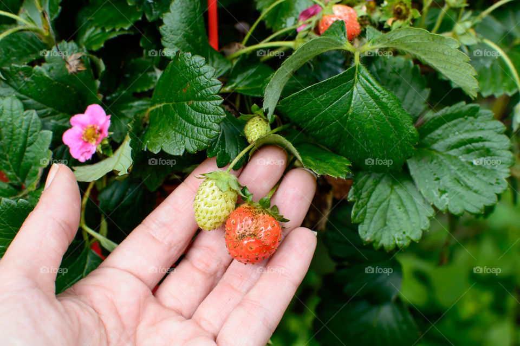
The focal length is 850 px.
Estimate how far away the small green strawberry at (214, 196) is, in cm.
36.4
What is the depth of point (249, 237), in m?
0.363
